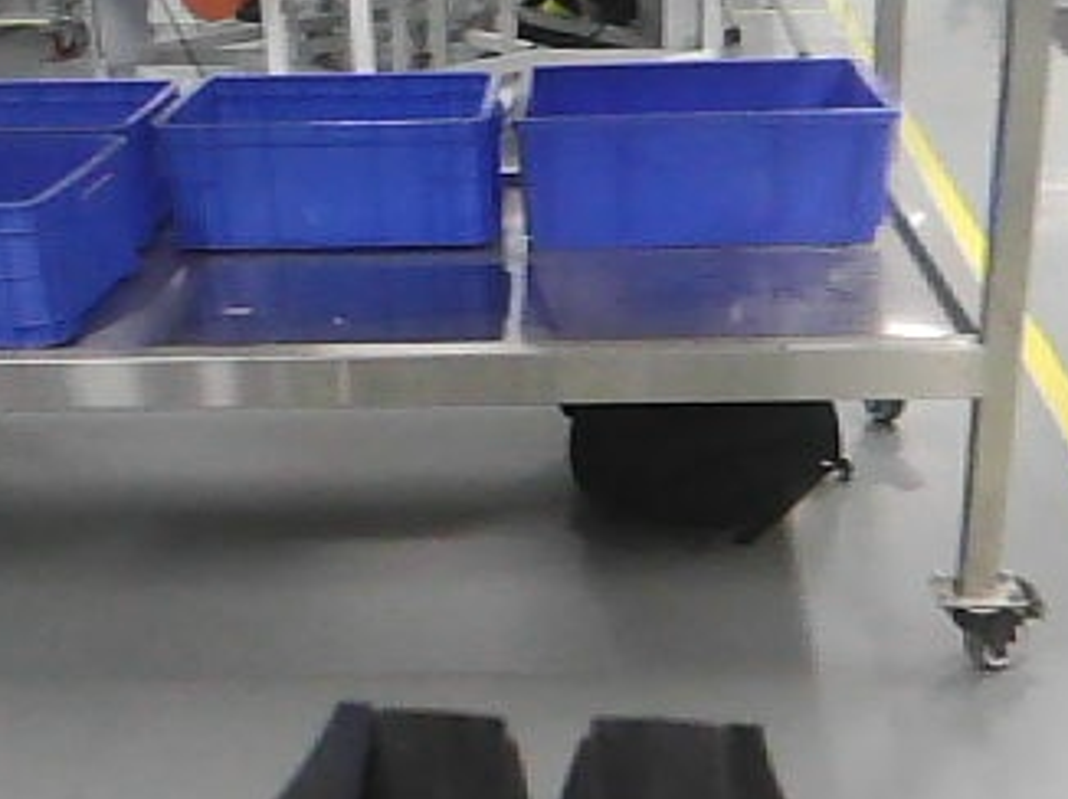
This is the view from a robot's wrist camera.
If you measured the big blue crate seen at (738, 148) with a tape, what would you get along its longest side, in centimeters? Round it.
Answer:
My estimate is 44 cm.
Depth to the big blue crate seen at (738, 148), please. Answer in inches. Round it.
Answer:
Around 76 in.
